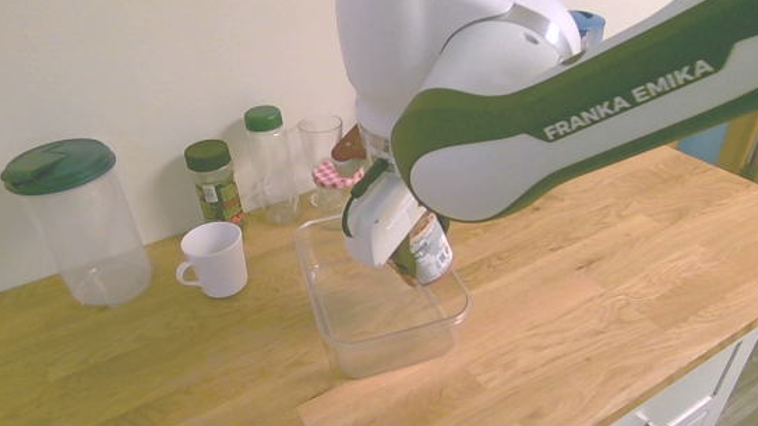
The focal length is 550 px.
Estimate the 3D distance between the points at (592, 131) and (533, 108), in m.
0.034
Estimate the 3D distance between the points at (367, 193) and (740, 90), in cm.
29.3
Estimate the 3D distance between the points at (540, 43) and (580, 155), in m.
0.102
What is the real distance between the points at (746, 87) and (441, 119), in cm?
15.3
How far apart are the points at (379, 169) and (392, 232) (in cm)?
6.9
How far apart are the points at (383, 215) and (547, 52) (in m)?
0.198
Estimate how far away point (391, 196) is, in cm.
49.4
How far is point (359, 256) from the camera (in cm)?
53.0
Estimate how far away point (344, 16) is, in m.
0.398
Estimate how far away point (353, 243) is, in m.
0.519
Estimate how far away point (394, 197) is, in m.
0.498
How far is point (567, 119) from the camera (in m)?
0.293
